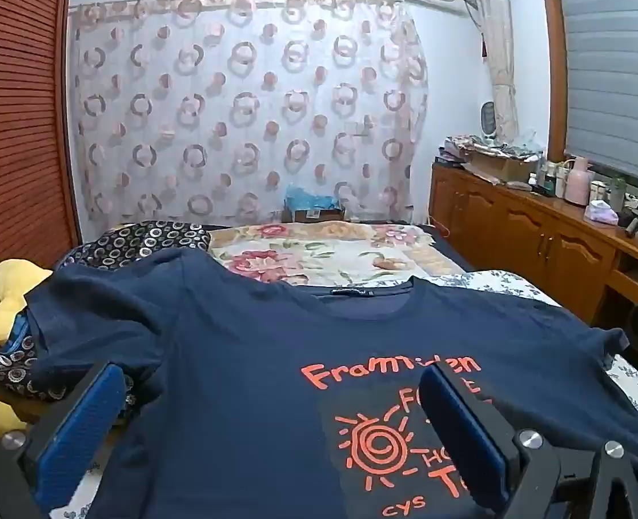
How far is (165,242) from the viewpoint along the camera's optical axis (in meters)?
0.40

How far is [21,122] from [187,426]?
3.342 feet

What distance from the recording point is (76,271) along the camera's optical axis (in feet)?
0.97

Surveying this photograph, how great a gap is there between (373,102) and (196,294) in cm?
203.1

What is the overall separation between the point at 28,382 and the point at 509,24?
8.561 ft

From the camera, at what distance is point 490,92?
2.06 meters

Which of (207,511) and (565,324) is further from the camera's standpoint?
(565,324)

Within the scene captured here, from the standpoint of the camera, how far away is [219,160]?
197.9 centimetres

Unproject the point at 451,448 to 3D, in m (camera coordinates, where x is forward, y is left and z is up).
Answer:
(0.086, -0.040, -0.053)

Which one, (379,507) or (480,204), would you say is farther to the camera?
(480,204)

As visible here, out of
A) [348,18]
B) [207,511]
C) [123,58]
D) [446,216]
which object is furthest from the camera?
[446,216]

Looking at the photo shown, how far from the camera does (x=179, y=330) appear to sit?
0.28 m

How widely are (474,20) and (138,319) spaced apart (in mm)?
2763

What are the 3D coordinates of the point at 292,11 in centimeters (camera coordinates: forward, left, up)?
(172.6, 11.0, 148.0)

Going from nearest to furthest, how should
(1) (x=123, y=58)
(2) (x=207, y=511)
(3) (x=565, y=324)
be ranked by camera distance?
(2) (x=207, y=511) → (3) (x=565, y=324) → (1) (x=123, y=58)

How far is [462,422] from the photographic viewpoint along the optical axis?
82mm

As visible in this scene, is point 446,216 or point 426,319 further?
point 446,216

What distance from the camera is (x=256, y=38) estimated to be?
5.752 ft

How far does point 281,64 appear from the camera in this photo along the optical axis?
1851 millimetres

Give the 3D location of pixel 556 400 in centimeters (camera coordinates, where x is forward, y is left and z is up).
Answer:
(28.4, -25.2, -14.2)

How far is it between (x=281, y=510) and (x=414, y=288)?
0.37m

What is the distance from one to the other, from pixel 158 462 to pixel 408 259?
1.22 m

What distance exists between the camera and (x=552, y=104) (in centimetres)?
157.2
